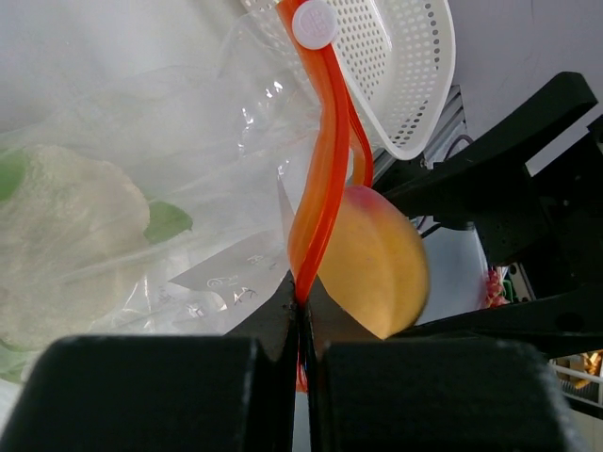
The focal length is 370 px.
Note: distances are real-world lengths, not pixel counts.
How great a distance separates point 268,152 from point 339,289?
0.257 meters

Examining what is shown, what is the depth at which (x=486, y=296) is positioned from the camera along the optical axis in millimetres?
919

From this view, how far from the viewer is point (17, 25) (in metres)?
0.231

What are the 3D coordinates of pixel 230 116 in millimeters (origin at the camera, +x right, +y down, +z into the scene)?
(-69, -106, 361)

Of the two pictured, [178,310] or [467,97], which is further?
[467,97]

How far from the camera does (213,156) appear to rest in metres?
0.351

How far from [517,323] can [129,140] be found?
0.286m

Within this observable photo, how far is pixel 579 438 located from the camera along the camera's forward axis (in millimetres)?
29

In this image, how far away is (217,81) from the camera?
0.344m

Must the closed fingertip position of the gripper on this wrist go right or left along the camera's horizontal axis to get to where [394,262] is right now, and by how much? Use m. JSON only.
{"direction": "right", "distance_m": 0.043}

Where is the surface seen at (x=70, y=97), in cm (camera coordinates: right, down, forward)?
(-15.9, -8.7, 25.4)

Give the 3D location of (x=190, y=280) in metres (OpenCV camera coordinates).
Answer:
(-0.100, 0.050, 0.335)

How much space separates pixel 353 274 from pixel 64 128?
22.6 cm

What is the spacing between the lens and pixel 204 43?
324mm

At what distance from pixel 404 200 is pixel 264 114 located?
0.730ft

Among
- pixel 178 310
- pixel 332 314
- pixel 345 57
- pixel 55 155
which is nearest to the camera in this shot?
pixel 332 314

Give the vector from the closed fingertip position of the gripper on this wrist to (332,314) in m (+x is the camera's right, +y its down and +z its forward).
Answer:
(0.010, 0.005, -0.055)

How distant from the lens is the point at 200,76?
32.8cm

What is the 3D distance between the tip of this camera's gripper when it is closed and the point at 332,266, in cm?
2.5

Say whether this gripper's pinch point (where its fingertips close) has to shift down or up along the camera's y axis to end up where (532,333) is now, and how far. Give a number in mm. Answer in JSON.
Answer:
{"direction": "down", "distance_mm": 27}

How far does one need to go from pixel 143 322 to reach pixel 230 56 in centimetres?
25.2

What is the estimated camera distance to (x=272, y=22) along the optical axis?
35.2cm

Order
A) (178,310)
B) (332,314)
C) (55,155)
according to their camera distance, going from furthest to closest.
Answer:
(178,310) → (55,155) → (332,314)

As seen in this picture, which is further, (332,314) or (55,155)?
(55,155)

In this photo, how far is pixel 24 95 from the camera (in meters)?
0.236

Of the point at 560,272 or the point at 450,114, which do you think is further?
the point at 450,114

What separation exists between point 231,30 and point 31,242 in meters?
0.244
